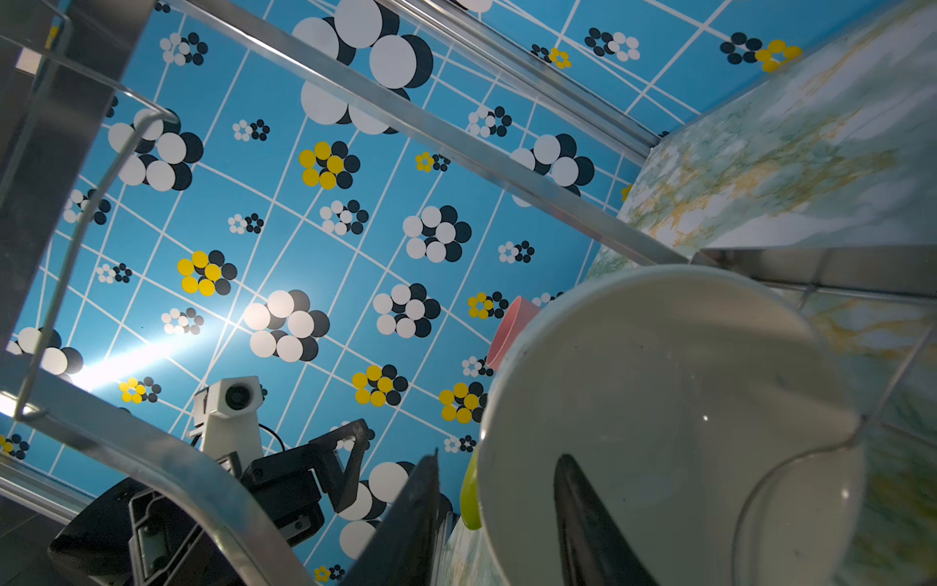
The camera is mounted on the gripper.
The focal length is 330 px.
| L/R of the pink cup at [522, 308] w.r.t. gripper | right |
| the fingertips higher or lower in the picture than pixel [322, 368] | lower |
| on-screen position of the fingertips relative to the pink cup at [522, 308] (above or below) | below |
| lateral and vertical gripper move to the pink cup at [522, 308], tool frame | right: 3.4 cm and down: 7.6 cm |
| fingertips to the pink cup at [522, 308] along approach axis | 22.3 cm |
